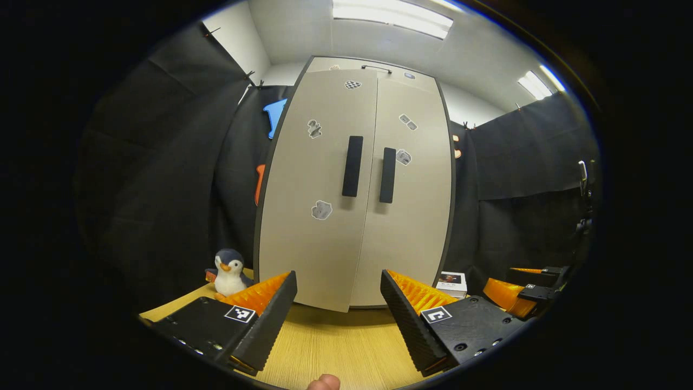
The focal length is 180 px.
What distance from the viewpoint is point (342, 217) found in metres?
0.322

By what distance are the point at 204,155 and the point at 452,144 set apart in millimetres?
1001

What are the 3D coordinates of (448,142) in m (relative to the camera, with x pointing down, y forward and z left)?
(-0.161, 0.376, -0.269)

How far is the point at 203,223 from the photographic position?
652 mm

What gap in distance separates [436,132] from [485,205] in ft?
2.926

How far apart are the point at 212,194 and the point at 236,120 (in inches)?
19.64

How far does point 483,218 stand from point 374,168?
3.403 ft

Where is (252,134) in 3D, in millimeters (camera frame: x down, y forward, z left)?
(-394, 809, 525)

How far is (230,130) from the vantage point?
74.1 centimetres

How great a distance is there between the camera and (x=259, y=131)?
0.832m

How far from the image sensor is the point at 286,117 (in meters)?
0.365

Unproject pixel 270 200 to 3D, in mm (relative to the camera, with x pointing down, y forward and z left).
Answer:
(8, 343, 159)

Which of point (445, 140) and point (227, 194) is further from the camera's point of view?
point (227, 194)

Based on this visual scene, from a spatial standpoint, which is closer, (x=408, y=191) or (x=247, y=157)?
(x=408, y=191)

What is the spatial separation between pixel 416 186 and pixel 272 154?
331 millimetres

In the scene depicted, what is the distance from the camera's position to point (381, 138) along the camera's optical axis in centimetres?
35.6

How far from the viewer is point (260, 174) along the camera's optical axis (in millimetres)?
806

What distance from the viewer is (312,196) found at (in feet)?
1.095

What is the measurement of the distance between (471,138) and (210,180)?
1674 mm

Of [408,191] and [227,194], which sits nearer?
[408,191]

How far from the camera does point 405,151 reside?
0.361 m
